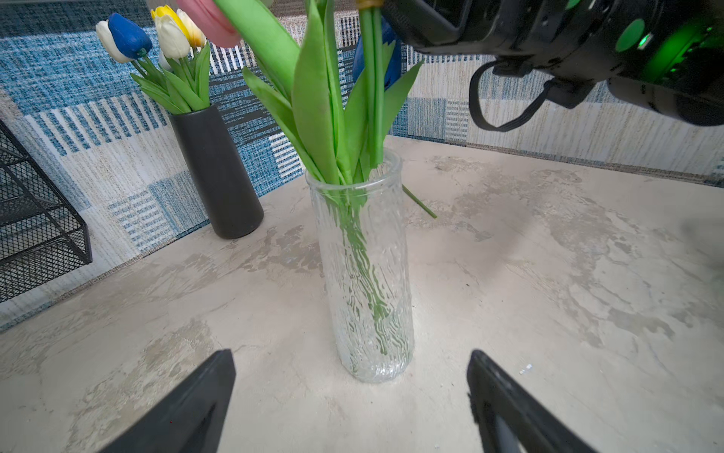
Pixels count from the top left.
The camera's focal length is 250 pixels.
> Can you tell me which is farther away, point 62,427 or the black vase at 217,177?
the black vase at 217,177
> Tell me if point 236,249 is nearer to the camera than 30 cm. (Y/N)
N
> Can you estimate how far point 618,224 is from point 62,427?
72.9 cm
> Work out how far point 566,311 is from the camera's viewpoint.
28.0 cm
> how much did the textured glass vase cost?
Can't tell its price from a photo.
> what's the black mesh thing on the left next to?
It's next to the blue and white woven fabric backdrop.
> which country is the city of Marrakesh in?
Morocco
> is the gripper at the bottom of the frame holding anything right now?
no, nothing between its fingers
